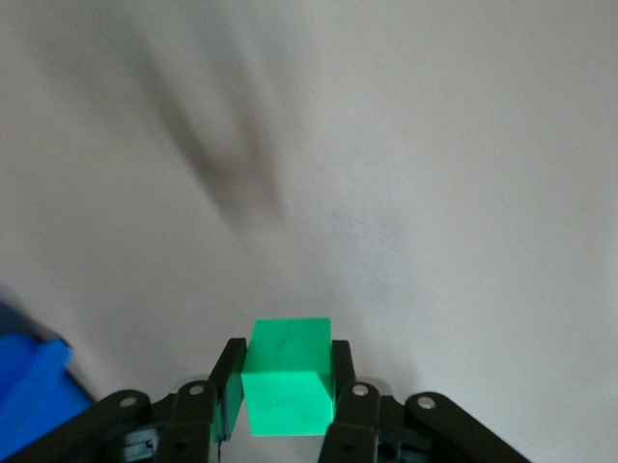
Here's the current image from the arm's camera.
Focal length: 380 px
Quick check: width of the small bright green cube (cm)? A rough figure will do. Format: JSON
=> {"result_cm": 3}
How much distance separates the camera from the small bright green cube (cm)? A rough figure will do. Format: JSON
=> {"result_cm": 13}
